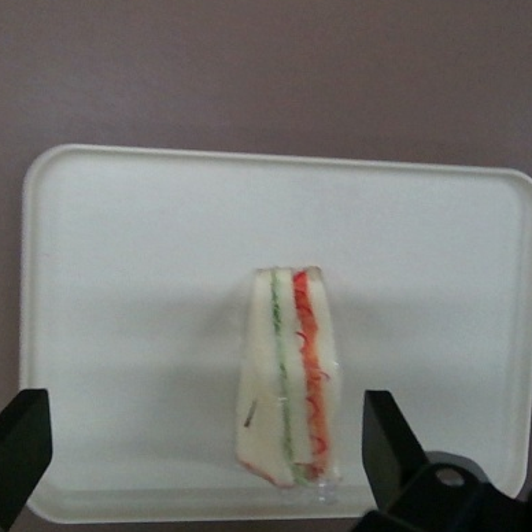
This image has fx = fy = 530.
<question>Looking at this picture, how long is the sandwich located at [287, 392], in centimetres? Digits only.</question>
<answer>14</answer>
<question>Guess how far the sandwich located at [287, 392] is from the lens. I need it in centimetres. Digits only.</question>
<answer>33</answer>
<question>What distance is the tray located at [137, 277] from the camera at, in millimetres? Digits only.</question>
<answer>376</answer>
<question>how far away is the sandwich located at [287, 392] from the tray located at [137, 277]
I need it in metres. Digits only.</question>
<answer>0.13</answer>
